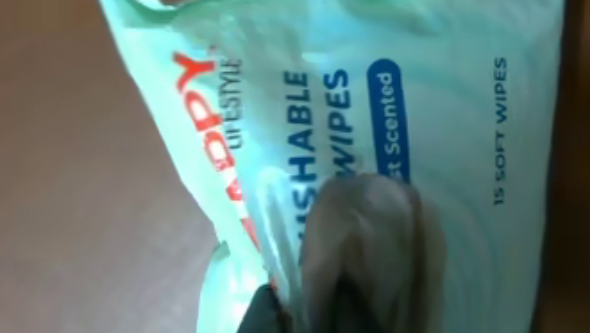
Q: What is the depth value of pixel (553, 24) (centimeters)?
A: ~9.6 centimeters
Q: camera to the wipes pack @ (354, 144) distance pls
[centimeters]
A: ~8.8 centimeters
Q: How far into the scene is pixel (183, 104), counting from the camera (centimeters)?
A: ~8.6 centimeters
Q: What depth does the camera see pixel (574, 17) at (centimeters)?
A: ~10.3 centimeters
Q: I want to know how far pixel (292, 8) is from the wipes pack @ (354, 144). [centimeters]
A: ~2.3 centimeters
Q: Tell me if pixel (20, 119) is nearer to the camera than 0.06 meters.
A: no
